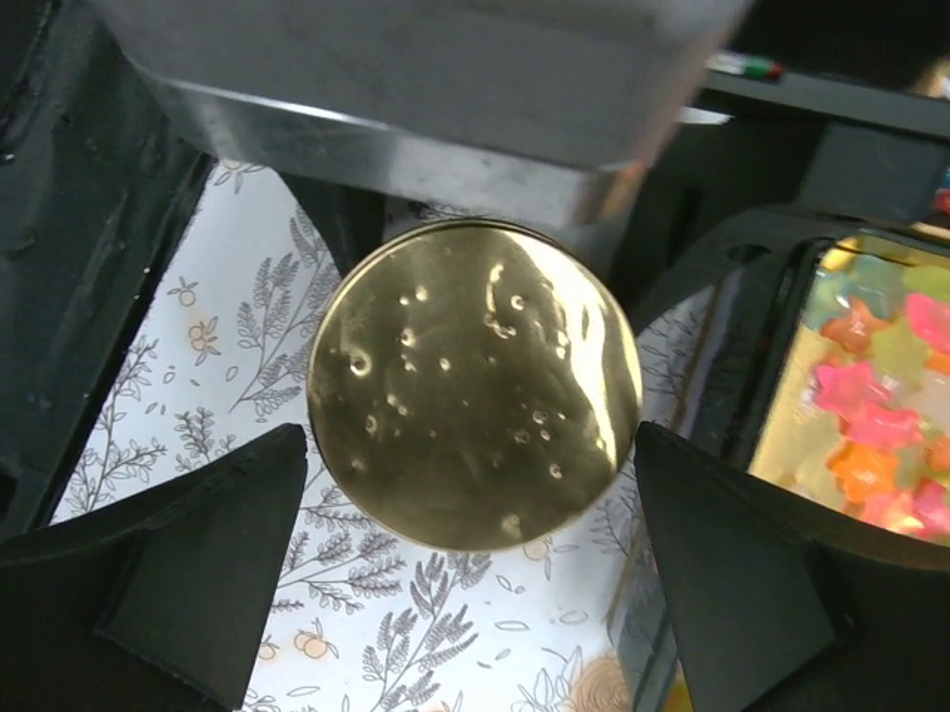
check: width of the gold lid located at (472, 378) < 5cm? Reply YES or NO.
NO
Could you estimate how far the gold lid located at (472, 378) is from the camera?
14.0cm, roughly.
